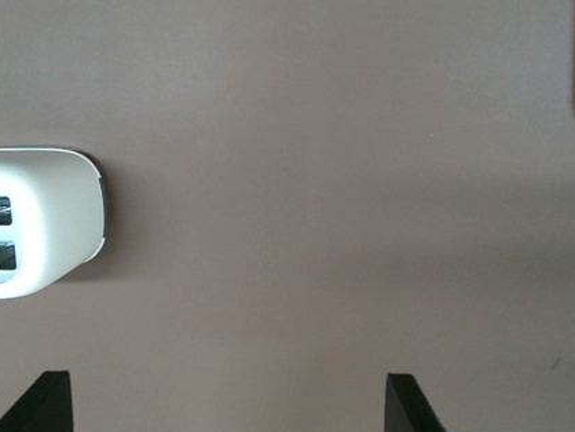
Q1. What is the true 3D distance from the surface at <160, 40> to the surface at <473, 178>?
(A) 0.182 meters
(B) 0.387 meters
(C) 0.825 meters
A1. (B) 0.387 meters

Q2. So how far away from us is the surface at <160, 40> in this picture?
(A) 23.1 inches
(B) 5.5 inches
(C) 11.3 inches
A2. (A) 23.1 inches

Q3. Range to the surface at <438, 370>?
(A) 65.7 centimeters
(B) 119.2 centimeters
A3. (A) 65.7 centimeters

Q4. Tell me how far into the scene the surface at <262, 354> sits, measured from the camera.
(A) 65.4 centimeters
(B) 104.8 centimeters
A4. (A) 65.4 centimeters

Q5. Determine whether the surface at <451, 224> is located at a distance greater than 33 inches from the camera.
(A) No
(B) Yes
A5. (A) No

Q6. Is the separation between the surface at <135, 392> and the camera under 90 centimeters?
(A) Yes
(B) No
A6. (A) Yes

